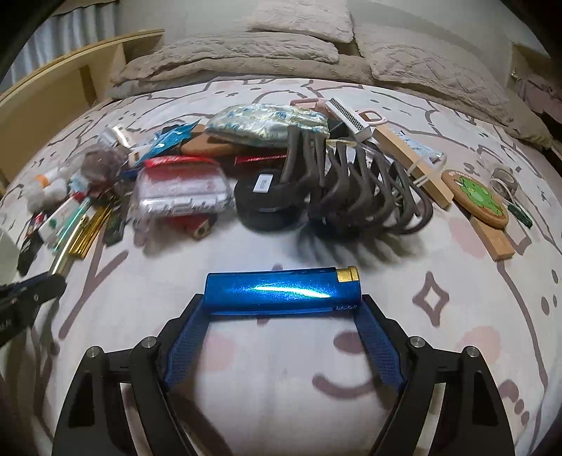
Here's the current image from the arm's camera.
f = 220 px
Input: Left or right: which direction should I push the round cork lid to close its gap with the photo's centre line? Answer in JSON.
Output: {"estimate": "left"}
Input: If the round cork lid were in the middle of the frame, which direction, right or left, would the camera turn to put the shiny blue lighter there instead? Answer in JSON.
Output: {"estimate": "left"}
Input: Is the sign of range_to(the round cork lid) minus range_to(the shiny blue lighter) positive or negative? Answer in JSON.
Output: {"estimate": "positive"}
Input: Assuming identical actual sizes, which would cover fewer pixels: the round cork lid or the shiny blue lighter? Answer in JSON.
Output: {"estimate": "the round cork lid"}
